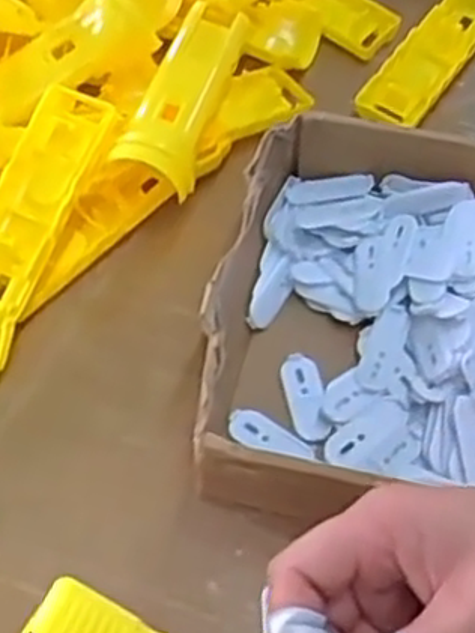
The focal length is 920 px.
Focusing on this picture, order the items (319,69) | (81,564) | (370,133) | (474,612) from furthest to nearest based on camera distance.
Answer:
1. (319,69)
2. (370,133)
3. (81,564)
4. (474,612)

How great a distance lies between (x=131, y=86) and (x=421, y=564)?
1.283 ft

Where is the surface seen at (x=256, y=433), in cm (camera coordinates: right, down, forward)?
(1.0, 6.0, 47.4)

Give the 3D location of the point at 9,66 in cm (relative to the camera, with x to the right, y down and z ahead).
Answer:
(-13.4, -14.8, 55.8)

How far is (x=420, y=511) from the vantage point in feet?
0.963

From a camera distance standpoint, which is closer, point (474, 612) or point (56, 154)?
point (474, 612)

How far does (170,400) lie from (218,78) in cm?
20.7

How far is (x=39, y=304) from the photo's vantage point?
516 millimetres

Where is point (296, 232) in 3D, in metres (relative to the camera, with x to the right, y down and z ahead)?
(0.034, -0.047, 0.513)

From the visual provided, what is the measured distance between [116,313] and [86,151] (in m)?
0.092

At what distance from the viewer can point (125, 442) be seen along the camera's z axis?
0.480 meters

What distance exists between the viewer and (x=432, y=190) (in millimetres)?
502

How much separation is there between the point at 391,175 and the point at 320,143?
0.146ft

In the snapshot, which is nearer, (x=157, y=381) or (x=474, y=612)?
(x=474, y=612)

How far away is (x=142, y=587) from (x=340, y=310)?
0.575ft

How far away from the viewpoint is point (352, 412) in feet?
1.552

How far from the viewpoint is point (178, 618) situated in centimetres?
43.4

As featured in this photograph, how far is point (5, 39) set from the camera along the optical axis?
1.907ft

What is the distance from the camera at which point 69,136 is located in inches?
19.91

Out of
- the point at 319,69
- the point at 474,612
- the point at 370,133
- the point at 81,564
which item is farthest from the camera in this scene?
the point at 319,69

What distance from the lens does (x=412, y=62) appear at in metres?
0.596

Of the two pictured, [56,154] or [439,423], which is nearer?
[439,423]

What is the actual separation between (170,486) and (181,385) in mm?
62
